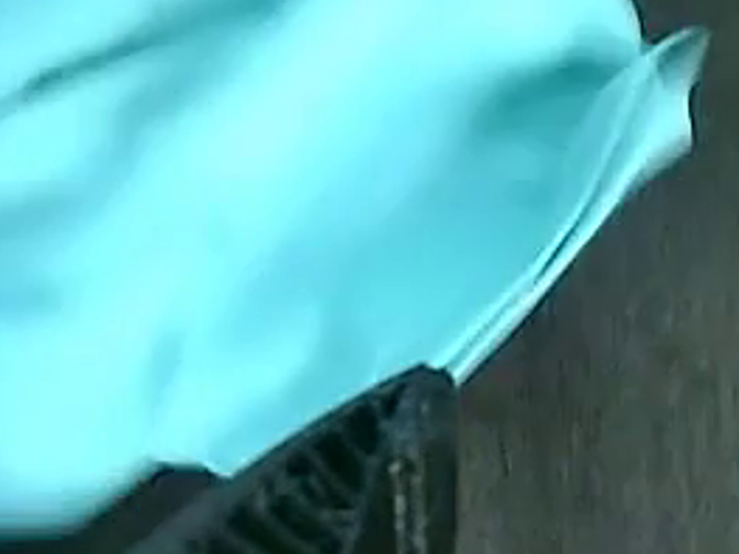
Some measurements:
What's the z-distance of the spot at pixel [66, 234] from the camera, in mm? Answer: roughly 245 millimetres
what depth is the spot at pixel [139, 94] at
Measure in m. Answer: roughly 0.241 metres
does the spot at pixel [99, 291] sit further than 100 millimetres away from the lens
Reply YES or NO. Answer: YES
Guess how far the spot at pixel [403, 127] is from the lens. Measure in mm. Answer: roughly 248 millimetres
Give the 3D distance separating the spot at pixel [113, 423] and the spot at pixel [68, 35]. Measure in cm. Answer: roughly 7.4 centimetres
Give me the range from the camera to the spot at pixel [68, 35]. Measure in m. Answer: roughly 0.240 metres
